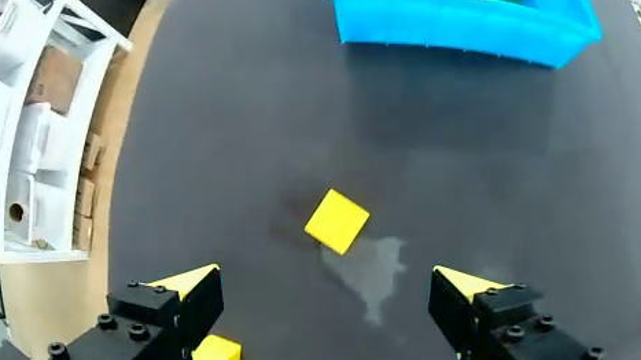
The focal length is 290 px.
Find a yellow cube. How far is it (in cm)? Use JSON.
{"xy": [336, 220], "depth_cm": 18.0}
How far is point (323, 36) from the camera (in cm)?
24.0
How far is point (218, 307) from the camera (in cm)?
10.7
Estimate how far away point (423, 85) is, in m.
0.22
